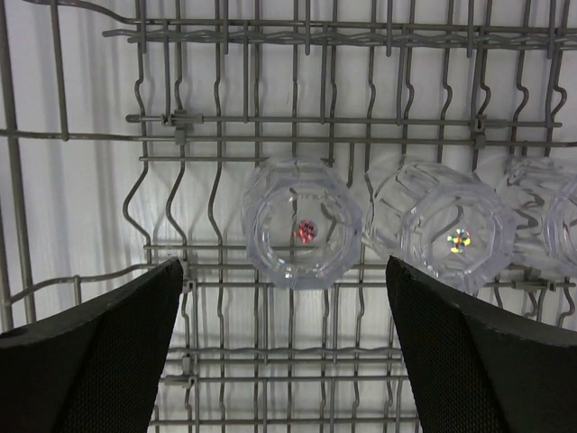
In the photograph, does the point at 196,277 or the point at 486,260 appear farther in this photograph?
the point at 196,277

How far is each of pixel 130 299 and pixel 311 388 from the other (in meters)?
0.250

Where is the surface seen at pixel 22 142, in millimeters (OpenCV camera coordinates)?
(-208, -59, 273)

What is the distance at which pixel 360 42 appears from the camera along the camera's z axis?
0.262 meters

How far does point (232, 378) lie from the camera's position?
0.298m

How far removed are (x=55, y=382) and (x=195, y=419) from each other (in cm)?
27.9

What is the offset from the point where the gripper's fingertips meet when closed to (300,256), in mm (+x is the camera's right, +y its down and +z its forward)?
(10, 1, 48)

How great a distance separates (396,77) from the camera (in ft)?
0.880

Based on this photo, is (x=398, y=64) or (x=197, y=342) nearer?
(x=398, y=64)

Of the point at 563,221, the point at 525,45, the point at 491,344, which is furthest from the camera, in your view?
the point at 525,45

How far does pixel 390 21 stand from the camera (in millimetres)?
258

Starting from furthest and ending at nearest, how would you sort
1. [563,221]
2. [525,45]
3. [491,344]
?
[525,45] > [563,221] > [491,344]

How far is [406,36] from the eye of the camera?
0.858ft

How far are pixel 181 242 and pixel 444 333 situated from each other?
23.1 cm

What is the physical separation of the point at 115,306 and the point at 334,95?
0.223 metres

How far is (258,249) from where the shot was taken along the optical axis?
193 millimetres

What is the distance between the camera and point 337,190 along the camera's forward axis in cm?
18.7

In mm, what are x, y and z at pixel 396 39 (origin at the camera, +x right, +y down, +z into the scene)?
(82, -134, 263)

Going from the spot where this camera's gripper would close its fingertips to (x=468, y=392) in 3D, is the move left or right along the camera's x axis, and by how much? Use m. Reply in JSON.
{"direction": "right", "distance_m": 0.044}

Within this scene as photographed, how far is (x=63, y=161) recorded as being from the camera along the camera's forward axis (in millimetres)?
276

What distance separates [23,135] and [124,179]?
0.232 feet

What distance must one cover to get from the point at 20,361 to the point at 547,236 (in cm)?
23.8

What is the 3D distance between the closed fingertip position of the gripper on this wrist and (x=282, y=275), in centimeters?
5.0

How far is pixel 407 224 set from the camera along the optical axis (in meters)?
0.193

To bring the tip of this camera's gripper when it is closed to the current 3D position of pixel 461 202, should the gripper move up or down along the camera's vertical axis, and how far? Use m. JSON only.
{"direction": "up", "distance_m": 0.029}

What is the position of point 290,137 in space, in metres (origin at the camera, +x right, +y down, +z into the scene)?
(0.003, -0.062, 0.272)
